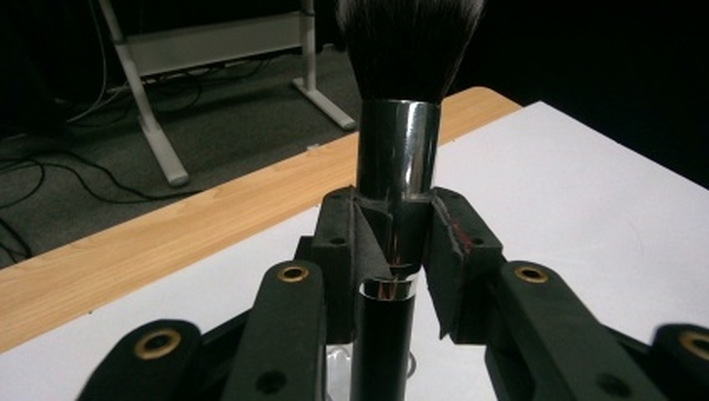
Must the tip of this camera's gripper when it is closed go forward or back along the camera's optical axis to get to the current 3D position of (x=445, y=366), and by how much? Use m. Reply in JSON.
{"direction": "forward", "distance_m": 0.149}

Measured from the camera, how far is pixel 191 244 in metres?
0.349

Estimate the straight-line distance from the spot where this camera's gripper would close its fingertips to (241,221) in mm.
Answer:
289

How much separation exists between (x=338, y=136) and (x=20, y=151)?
49.83 inches

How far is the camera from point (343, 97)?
73.03 inches

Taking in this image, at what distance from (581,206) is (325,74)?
5.977 ft

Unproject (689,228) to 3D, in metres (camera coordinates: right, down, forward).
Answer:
(0.348, 0.028, 0.374)

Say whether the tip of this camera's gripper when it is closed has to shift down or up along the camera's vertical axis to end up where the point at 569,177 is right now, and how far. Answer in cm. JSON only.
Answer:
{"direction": "up", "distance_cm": 3.4}

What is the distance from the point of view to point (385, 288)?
97 mm

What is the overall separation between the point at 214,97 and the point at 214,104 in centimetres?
6.1

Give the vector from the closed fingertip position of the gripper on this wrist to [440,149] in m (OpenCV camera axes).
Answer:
(0.095, -0.070, 0.329)

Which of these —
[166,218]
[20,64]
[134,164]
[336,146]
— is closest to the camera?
[166,218]

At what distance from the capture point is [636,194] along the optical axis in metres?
0.405

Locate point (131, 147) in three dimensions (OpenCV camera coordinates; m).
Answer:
(-0.917, -0.217, 1.478)

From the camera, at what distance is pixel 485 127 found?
0.479 m

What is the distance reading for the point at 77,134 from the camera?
151.9 cm

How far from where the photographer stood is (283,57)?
2.113 meters

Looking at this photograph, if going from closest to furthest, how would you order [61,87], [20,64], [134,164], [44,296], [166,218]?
[44,296] < [166,218] < [20,64] < [134,164] < [61,87]

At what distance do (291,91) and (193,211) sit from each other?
62.77 inches

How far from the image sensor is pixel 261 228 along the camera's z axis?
1.210 feet

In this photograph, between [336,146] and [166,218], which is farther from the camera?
[336,146]

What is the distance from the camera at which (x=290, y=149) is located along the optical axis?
1.521 meters

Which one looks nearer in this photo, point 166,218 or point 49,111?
point 166,218

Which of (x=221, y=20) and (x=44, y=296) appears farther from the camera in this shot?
(x=221, y=20)

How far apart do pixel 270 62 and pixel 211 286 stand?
2.004m

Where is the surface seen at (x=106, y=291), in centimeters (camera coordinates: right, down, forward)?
(-21.3, 7.8, 30.8)
